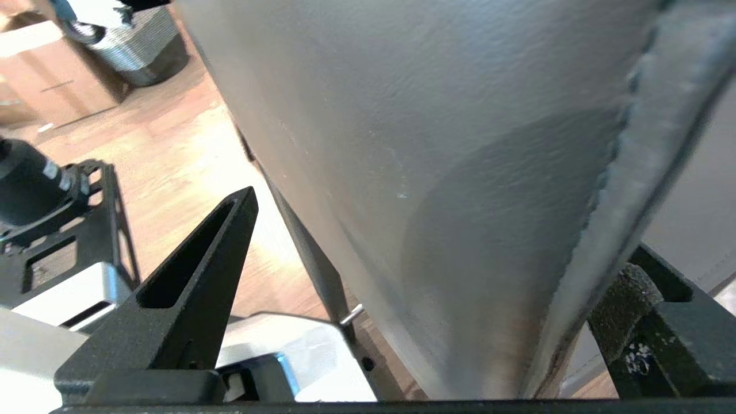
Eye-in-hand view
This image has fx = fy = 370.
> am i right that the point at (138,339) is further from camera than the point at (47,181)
Nope
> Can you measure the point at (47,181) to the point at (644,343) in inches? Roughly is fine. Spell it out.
Twenty-three inches
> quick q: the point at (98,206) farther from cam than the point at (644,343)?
Yep
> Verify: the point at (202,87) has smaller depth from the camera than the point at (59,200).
Nope
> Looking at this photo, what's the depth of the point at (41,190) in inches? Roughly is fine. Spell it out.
Seventeen inches
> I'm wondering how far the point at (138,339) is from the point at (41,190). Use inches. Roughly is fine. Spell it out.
Twenty inches
